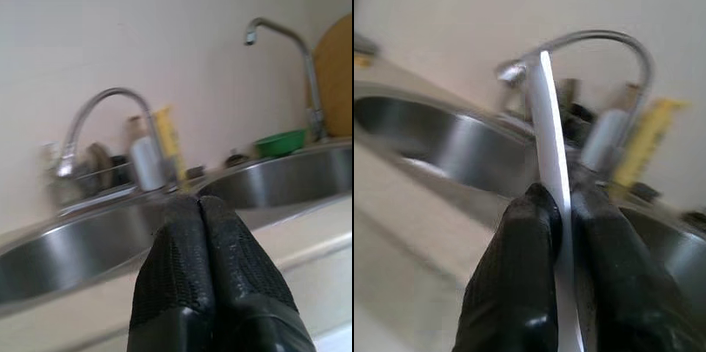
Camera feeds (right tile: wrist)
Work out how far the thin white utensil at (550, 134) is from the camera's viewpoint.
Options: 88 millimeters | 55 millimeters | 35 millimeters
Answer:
88 millimeters
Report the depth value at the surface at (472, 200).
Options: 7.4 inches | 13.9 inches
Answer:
13.9 inches
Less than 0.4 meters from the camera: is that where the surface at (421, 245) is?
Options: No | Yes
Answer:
Yes
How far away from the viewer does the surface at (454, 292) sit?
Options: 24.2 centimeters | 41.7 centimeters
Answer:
24.2 centimeters
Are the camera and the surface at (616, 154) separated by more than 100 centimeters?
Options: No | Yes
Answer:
No
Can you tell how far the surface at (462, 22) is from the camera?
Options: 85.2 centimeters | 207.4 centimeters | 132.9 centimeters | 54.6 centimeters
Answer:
85.2 centimeters
